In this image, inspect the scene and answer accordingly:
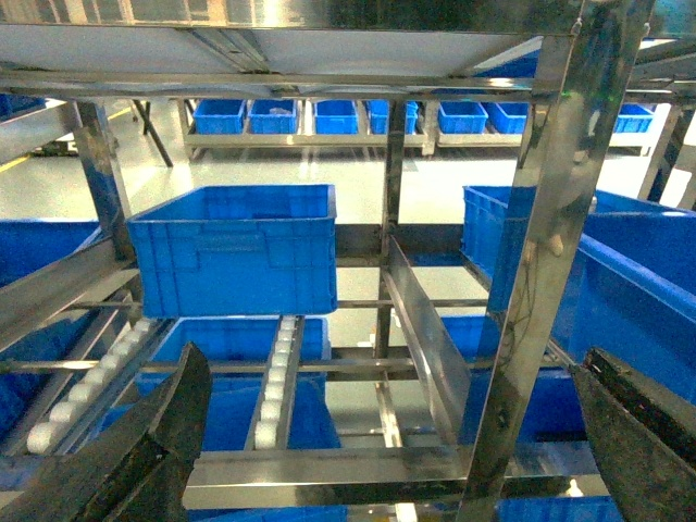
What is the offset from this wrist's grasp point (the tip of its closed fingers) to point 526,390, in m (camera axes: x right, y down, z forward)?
(0.128, 0.075, 0.259)

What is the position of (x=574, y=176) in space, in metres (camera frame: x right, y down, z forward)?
(0.129, -0.057, 0.265)

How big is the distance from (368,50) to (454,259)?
856mm

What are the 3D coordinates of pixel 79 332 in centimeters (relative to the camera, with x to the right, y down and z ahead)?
(-59.5, 12.9, 92.9)

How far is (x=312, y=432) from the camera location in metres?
0.837

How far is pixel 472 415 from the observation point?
41.0cm

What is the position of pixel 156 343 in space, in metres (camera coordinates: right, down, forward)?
(-0.325, 0.114, 0.699)

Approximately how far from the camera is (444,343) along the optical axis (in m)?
0.604

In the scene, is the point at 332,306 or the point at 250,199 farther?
the point at 250,199

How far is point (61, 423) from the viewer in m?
0.476

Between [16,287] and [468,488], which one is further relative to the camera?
[16,287]

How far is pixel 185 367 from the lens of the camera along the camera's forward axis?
0.290 ft

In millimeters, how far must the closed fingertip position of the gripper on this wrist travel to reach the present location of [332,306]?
639

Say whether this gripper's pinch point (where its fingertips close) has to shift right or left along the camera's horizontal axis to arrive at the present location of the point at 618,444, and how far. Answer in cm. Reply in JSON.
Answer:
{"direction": "right", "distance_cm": 4.1}

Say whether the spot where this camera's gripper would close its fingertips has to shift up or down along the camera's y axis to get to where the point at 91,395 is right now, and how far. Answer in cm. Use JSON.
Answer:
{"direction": "down", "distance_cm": 12.8}

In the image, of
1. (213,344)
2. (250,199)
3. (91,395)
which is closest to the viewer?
(91,395)

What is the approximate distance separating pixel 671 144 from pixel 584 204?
983 mm

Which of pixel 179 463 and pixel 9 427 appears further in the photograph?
pixel 9 427

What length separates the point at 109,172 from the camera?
94.5cm

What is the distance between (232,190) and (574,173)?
91.5cm

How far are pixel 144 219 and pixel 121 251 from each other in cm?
41.5

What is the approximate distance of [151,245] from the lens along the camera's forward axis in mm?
658

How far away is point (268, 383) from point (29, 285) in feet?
1.675

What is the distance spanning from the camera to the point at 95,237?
40.86 inches

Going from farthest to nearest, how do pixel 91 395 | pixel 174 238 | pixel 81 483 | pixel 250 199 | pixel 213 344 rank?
pixel 213 344 > pixel 250 199 > pixel 174 238 > pixel 91 395 > pixel 81 483

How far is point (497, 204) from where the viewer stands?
88.5 centimetres

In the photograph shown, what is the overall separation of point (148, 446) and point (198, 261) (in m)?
0.636
